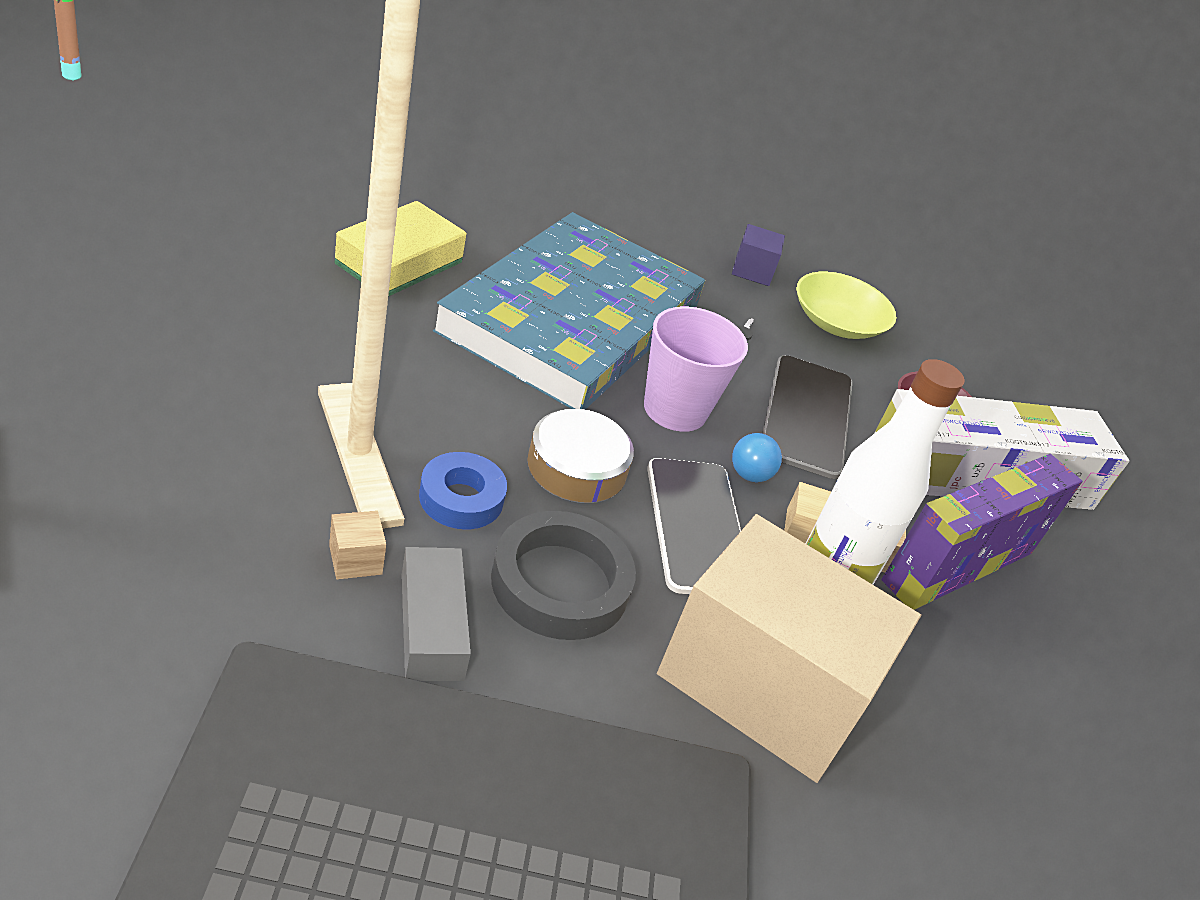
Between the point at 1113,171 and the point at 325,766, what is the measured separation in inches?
60.06

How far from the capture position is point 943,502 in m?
0.852

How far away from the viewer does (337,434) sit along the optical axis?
87.8 cm

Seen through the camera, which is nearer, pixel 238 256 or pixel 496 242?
pixel 238 256

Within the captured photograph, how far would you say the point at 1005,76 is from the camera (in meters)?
1.895

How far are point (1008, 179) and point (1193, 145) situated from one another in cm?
51.1

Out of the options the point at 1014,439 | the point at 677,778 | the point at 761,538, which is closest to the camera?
the point at 677,778

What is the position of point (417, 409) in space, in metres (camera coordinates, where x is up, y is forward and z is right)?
(0.035, 0.939, -0.156)

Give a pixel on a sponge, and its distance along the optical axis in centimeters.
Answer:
(413, 249), 104.9 centimeters

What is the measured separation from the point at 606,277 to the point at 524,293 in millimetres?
96

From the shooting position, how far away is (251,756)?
2.166ft

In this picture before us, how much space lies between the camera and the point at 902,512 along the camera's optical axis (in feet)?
2.549

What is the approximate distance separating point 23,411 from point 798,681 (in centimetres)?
61.1

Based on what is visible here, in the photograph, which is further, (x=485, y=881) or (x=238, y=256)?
(x=238, y=256)

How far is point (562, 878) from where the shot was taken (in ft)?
2.117

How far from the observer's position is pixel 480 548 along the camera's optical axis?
83.8cm

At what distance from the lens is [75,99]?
3.886 feet

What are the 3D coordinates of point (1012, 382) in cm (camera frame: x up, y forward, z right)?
(7.2, 117.7, 44.3)

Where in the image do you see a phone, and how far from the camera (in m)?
[809, 415], 1.040 m
